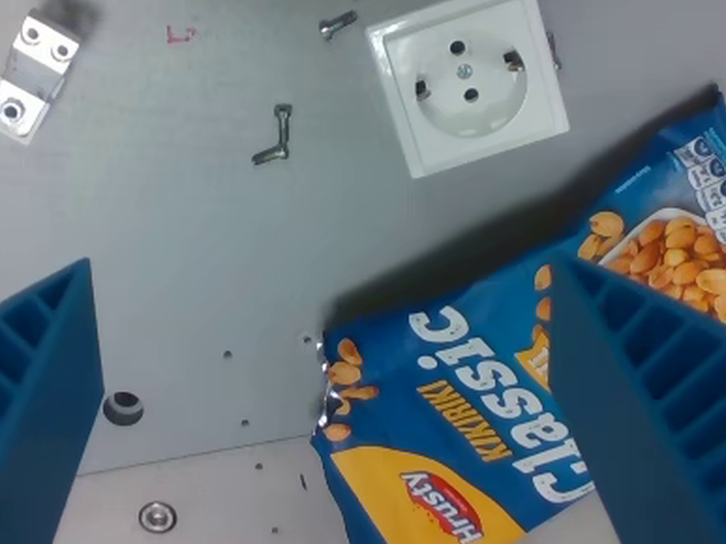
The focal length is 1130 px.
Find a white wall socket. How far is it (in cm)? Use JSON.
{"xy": [464, 59], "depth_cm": 52.1}
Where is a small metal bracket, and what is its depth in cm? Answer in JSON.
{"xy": [42, 53], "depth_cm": 53.9}
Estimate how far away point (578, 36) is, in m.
0.573
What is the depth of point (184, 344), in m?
0.653
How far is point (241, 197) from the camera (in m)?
0.611
